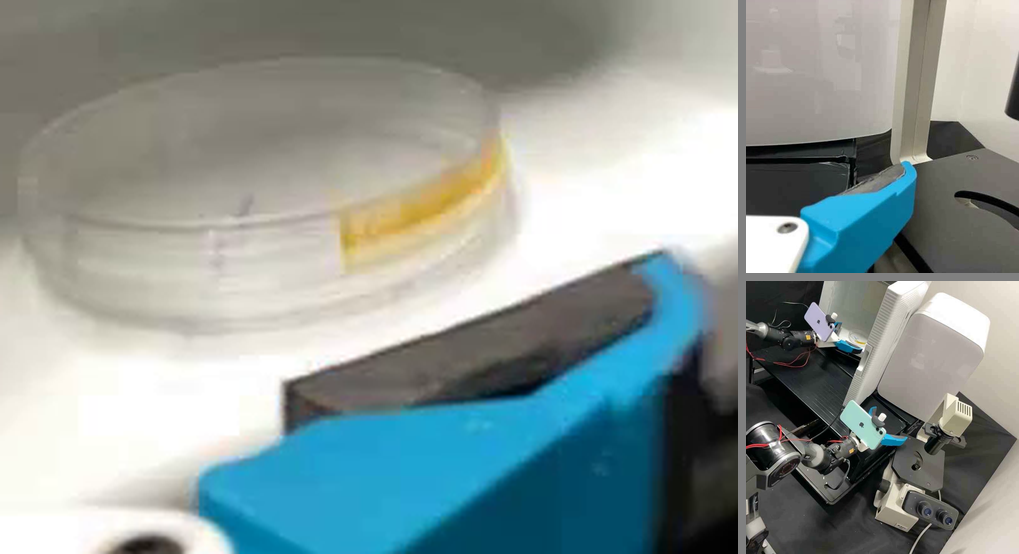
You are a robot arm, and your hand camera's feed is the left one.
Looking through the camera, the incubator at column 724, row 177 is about 9 inches away.
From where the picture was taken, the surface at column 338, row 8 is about 16 inches away.
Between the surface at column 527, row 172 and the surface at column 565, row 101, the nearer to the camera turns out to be the surface at column 527, row 172.
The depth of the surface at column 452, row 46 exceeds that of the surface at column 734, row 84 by 3 inches.
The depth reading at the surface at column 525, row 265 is 8 inches.
